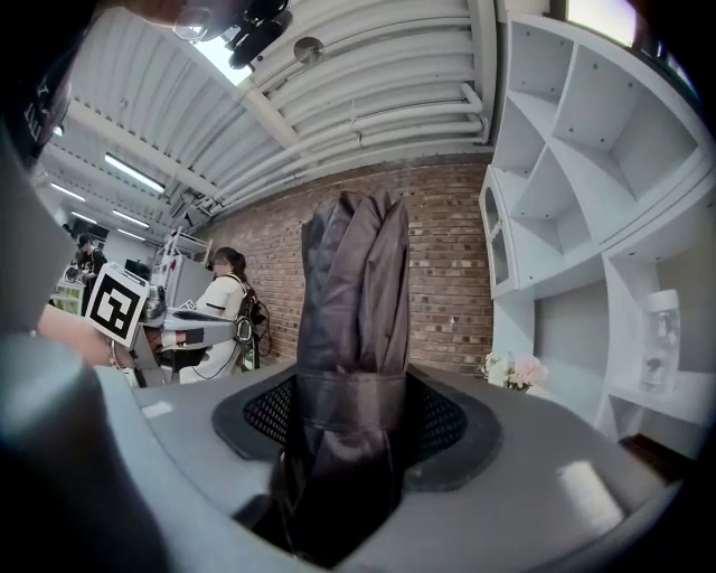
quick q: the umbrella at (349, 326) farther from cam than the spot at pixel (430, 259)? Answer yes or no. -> No
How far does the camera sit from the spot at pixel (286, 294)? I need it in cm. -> Its depth is about 144.6 centimetres.
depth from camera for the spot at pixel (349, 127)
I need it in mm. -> About 1031 millimetres from the camera.
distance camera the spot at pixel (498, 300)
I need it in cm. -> Estimated at 70.7 centimetres.
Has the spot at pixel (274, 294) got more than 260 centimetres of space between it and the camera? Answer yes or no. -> No
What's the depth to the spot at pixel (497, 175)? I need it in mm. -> I'd estimate 591 millimetres.
